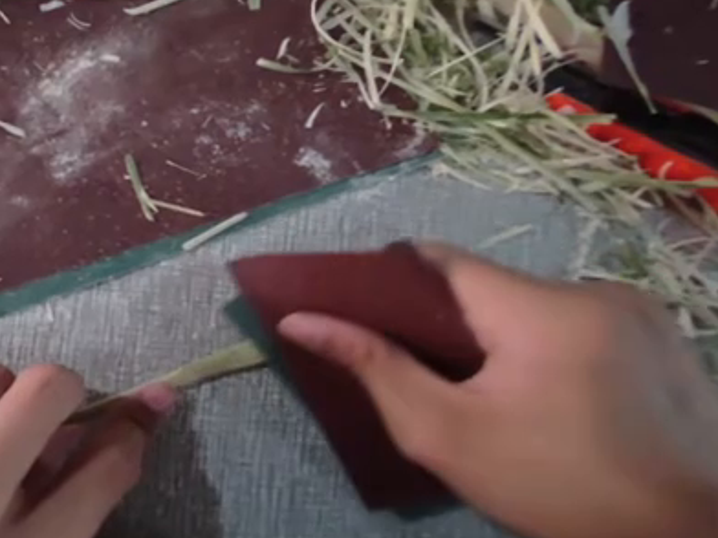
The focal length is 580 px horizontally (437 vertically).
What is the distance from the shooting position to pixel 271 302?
19.4 centimetres

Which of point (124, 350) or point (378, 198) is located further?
point (378, 198)

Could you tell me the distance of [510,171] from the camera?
0.252 meters

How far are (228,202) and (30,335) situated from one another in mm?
88

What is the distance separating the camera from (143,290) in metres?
0.180

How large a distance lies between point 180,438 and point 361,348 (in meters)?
0.068

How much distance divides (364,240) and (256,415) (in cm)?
8.7

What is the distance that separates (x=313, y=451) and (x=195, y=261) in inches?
3.59

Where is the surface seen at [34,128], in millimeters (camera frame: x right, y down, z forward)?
(-97, -61, 163)

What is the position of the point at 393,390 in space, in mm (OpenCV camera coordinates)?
(8, 44, 180)

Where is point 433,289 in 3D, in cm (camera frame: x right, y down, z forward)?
(1.7, 0.7, 17.4)

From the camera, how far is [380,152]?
0.224 metres

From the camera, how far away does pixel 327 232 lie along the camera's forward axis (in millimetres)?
214

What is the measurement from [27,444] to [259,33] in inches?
7.40

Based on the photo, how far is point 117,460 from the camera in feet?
0.446

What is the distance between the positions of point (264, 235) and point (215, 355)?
56 millimetres

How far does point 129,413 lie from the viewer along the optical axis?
0.158 meters

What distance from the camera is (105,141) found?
0.573 feet

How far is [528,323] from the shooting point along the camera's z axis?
0.537 ft
